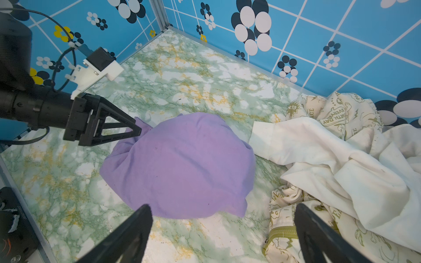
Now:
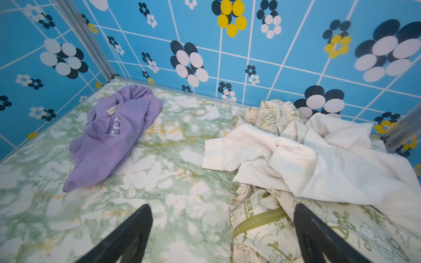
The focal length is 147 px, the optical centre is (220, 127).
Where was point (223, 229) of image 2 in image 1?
[259, 218]
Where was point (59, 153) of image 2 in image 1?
[119, 98]
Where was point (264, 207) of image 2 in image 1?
hidden
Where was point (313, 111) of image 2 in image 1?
[398, 119]
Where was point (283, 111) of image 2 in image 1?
[359, 112]
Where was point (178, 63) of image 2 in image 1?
[240, 23]
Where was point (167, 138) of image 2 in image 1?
[214, 108]
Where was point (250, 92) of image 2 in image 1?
[319, 76]
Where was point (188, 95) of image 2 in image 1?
[241, 64]
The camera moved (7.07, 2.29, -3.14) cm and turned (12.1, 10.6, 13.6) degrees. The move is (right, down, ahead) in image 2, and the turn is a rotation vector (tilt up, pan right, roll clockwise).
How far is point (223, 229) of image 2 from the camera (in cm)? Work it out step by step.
In image 1: (259, 218)
Lens distortion: small, but non-square pixels can throw off triangulation
Depth by eye ≈ 32.4 cm
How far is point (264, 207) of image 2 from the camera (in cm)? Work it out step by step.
In image 1: hidden, so can't triangulate
Depth by eye ≈ 27.3 cm
